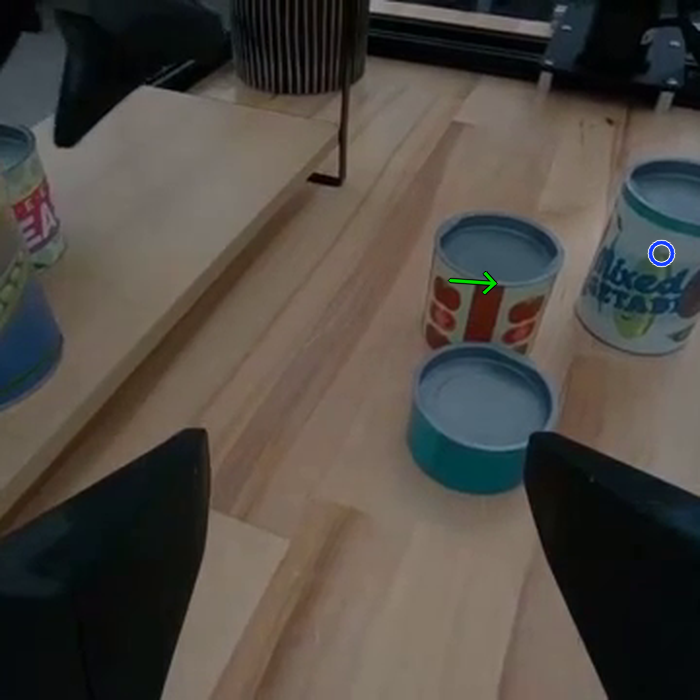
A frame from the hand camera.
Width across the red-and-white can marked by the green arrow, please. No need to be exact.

about 0.06 meters

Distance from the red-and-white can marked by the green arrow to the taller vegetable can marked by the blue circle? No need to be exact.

about 0.09 meters

